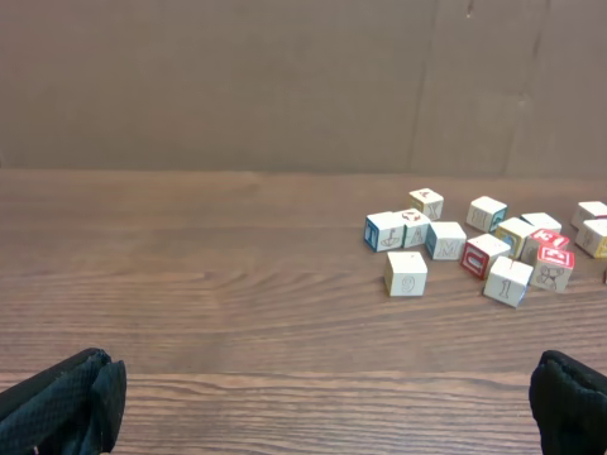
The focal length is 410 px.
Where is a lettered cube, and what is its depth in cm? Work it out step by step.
Position in the image: (484, 248)
Endpoints: (467, 269), (496, 237)
Size in pixels = √((496 - 467)² + (269 - 237)²) = 43 px
Real size ≈ 4.1 cm
Depth = focal length · real size / size in pixels = 410 · 4.1 / 43 = 39.1 cm
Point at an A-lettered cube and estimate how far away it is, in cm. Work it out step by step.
Position in the image: (510, 273)
Endpoints: (501, 301), (515, 260)
Size in pixels = √((515 - 501)² + (301 - 260)²) = 43 px
Real size ≈ 3.8 cm
Depth = focal length · real size / size in pixels = 410 · 3.8 / 43 = 36.2 cm
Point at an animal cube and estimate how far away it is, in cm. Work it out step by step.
Position in the image: (406, 269)
Endpoints: (405, 252), (405, 295)
Size in pixels = 295 - 252 = 43 px
Real size ≈ 3.9 cm
Depth = focal length · real size / size in pixels = 410 · 3.9 / 43 = 37.2 cm
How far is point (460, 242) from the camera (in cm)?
41.0
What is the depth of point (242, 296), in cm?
37.0
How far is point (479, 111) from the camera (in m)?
0.575
